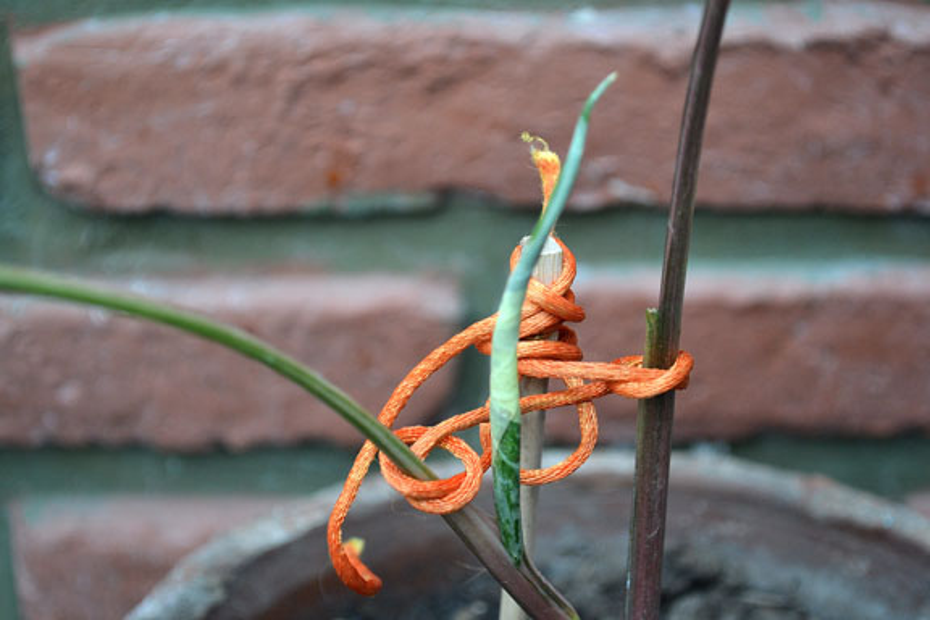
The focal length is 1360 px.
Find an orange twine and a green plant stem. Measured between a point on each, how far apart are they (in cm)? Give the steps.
Orange twine: pixel (533, 365), depth ≈ 23.8 cm
Green plant stem: pixel (511, 335), depth ≈ 21.7 cm
Difference across the image ≈ 0.7 cm
Depth difference = 23.8 - 21.7 = 2.1 cm
Straight-line distance = sqrt(difference across the image^2 + depth difference^2) = sqrt(0.7^2 + 2.1^2) = 2.2 cm
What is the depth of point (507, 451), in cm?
22.7
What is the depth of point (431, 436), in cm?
24.1
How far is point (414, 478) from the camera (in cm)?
23.1
